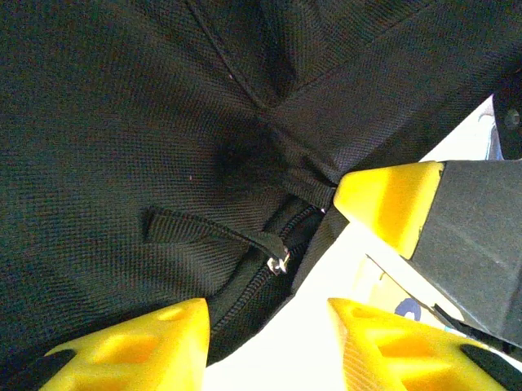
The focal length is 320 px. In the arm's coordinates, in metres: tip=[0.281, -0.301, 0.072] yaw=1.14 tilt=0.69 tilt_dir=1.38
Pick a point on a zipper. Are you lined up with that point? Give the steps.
Zipper: pixel (276, 265)
Where the gripper would land, going straight down: (237, 291)
Offset right in the picture ≈ 0.015 m
Offset up in the picture ≈ 0.005 m
Picture right, in the arm's axes = (cos(yaw), sin(yaw)) = (cos(1.14), sin(1.14)) = (0.418, 0.909)
Picture up, in the arm's axes = (-sin(yaw), cos(yaw)) = (-0.909, 0.418)
Move = offset right × picture right + offset up × picture up = 0.015 × (0.418, 0.909) + 0.005 × (-0.909, 0.418) = (0.002, 0.016) m
Target = tip + move = (0.281, -0.301) + (0.002, 0.016) = (0.283, -0.285) m
Length of the move = √(0.002² + 0.016²) = 0.016 m
Lined up (within 0.02 m)? 0.016 < 0.02, so yes
